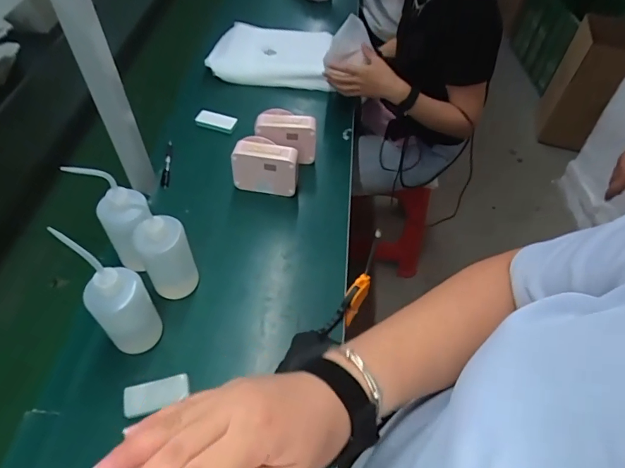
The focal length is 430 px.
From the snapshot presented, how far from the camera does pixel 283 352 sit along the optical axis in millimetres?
674

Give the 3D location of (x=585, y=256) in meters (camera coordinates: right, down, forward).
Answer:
(0.196, 0.016, 0.306)

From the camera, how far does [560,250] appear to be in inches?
13.19

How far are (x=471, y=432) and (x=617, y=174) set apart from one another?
75.9 cm

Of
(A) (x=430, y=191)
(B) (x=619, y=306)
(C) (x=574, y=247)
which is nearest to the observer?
(B) (x=619, y=306)

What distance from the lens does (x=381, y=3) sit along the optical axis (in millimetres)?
1682

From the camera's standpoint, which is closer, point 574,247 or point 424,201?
point 574,247

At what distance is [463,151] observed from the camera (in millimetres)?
1154

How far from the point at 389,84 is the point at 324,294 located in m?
0.47

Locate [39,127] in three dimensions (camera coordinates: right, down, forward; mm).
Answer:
(-564, -219, 878)

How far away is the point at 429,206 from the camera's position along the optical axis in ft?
4.46

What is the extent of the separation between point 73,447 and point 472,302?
0.57 meters

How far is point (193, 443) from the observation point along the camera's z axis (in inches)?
9.63

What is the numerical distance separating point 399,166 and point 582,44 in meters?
0.98

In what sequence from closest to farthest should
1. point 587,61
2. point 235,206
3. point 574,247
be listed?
1. point 574,247
2. point 235,206
3. point 587,61

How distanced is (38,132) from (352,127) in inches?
26.56

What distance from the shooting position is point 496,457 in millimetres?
226

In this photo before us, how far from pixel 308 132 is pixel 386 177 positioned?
0.32 metres

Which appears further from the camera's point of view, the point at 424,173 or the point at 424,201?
the point at 424,201

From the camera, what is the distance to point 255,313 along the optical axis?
71.4 centimetres

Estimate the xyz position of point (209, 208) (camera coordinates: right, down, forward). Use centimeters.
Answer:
(-20.6, -5.2, 85.3)

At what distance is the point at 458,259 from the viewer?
5.261ft

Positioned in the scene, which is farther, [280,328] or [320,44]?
[320,44]
